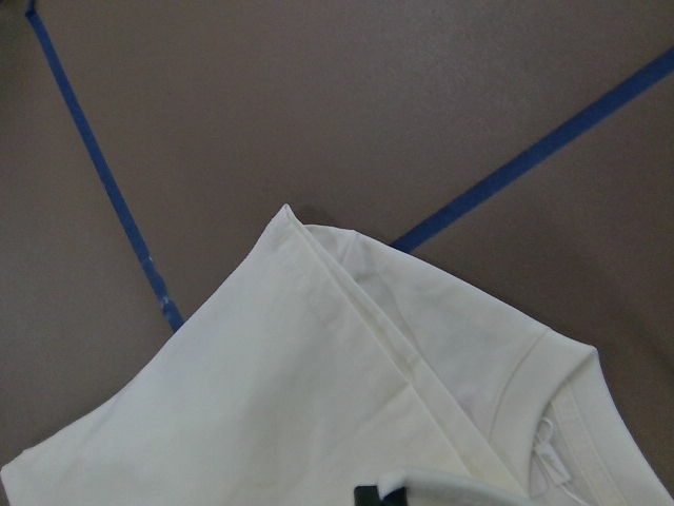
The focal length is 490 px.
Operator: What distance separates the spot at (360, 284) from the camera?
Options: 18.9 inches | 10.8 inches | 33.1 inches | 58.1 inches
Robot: 10.8 inches
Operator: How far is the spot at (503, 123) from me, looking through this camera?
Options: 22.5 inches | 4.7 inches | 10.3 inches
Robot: 10.3 inches
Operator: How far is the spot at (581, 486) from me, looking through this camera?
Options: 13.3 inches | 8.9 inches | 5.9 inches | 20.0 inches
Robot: 8.9 inches
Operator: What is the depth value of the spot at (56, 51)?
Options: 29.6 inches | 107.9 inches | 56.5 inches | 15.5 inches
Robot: 15.5 inches
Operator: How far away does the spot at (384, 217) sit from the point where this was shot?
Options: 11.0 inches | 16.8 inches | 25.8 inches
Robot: 11.0 inches
